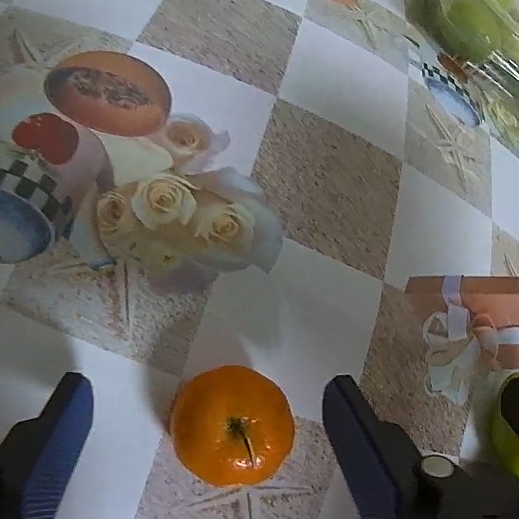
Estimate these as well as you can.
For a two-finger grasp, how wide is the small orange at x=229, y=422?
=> Roughly 36 millimeters
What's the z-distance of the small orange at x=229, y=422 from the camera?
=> Roughly 112 millimeters
